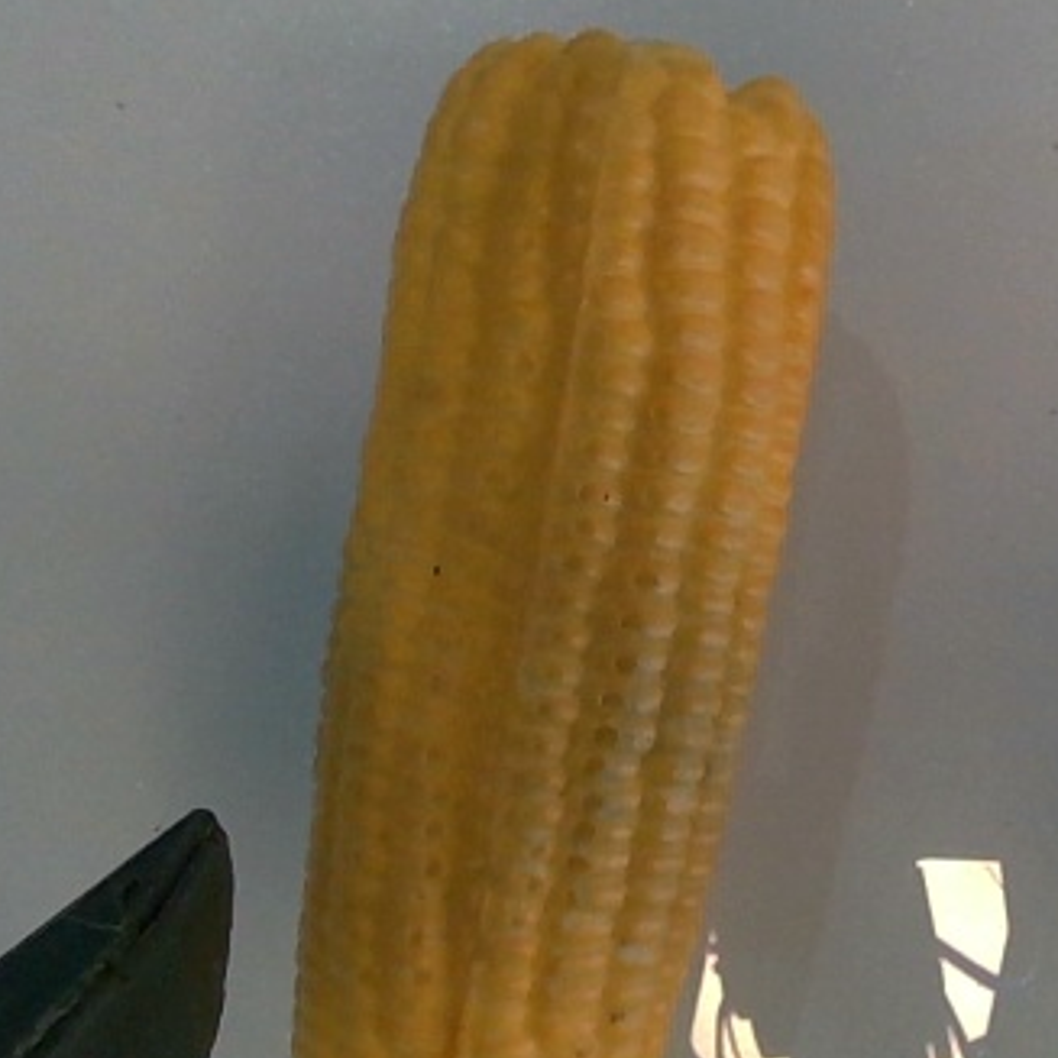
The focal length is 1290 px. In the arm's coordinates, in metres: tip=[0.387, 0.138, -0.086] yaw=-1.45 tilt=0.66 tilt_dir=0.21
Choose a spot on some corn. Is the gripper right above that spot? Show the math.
Corn: at (574, 661)
Spot straight below the gripper: (747, 833)
Gap right in the picture ~ -0.018 m
Gap up in the picture ~ 0.018 m
Picture right, in the arm's axes = (cos(yaw), sin(yaw)) = (cos(-1.45), sin(-1.45)) = (0.121, -0.993)
Picture up, in the arm's axes = (-sin(yaw), cos(yaw)) = (0.993, 0.121)
Move = gap right * picture right + gap up * picture up = -0.018 * (0.121, -0.993) + 0.018 * (0.993, 0.121) = (0.016, 0.020) m
Target = tip + move = (0.387, 0.138) + (0.016, 0.020) = (0.403, 0.158) m
Distance to move = sqrt(0.016**2 + 0.020**2) = 0.026 m
Lined up (within 0.02 m)? 0.026 >= 0.02, so no
